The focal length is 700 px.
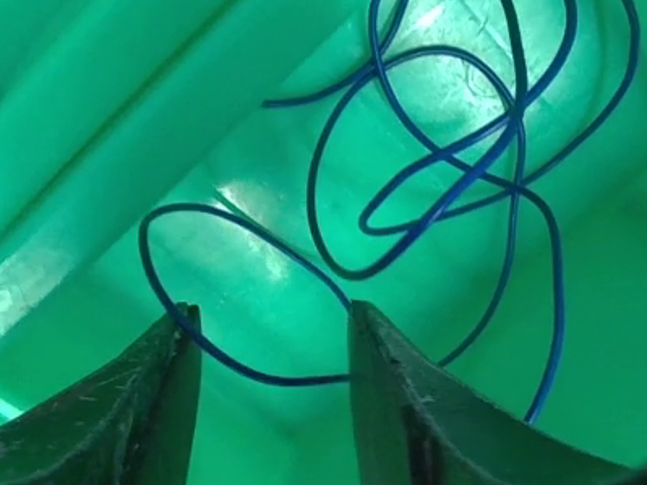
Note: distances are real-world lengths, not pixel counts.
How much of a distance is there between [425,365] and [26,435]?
57mm

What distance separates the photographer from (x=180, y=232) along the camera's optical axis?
0.178 meters

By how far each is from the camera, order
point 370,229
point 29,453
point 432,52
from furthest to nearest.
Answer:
point 370,229
point 432,52
point 29,453

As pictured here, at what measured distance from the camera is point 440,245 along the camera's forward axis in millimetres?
186

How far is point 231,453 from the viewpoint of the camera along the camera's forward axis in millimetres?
189

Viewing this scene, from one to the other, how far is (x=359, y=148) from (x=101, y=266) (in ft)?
0.240

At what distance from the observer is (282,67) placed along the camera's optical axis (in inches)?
3.33

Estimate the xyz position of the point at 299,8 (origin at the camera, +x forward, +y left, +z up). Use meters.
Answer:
(0.081, 0.003, 0.027)

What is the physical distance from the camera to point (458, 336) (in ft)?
0.628

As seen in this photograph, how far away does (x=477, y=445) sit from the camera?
3.08 inches

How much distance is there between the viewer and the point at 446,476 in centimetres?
6.6

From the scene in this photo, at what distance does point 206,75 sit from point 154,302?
11.4cm

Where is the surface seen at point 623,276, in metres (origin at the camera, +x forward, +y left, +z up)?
(0.167, -0.070, -0.008)

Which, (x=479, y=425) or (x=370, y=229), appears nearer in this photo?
(x=479, y=425)

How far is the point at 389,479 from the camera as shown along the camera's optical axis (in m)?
0.093

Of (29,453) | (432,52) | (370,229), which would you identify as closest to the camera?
(29,453)

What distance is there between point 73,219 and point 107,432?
29 mm

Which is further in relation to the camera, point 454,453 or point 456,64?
point 456,64

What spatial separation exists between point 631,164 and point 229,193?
102mm

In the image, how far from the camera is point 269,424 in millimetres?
207

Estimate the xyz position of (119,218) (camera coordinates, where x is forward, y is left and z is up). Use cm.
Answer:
(9.2, 2.7, 0.3)

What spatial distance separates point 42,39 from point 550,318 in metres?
0.135
